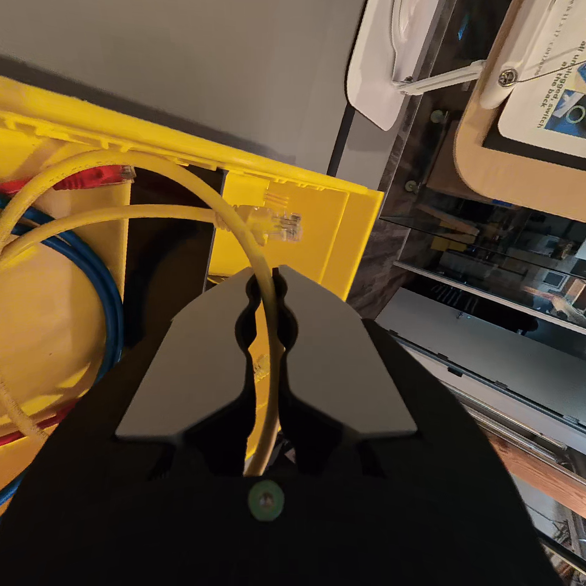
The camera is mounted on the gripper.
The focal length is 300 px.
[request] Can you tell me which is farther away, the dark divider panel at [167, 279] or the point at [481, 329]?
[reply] the point at [481, 329]
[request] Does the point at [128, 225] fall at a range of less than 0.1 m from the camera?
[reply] no
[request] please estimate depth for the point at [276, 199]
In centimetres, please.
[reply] 27.1 cm
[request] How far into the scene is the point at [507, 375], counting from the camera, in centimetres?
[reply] 378.5 cm
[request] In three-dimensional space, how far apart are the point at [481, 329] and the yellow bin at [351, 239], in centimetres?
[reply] 473.1 cm
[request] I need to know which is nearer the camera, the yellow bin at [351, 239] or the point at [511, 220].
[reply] the yellow bin at [351, 239]
